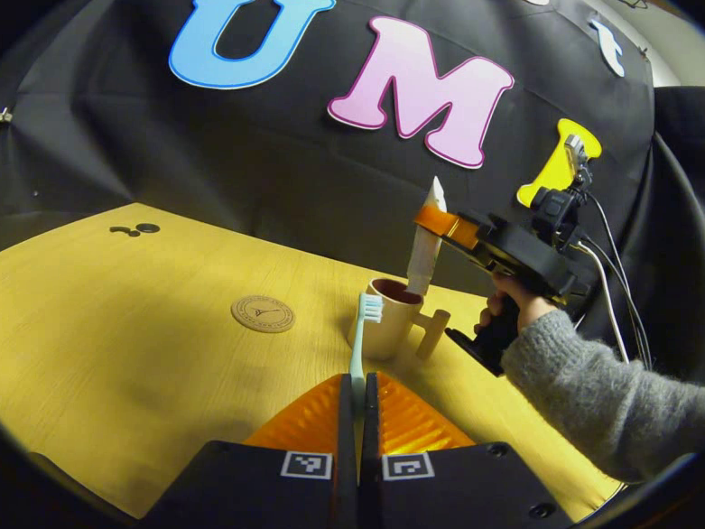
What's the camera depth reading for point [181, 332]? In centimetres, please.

28.4 centimetres

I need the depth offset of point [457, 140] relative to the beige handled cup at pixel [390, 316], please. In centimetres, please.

17.4 centimetres

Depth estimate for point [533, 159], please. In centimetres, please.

56.1 centimetres

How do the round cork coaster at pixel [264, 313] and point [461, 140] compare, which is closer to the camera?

The round cork coaster at pixel [264, 313]

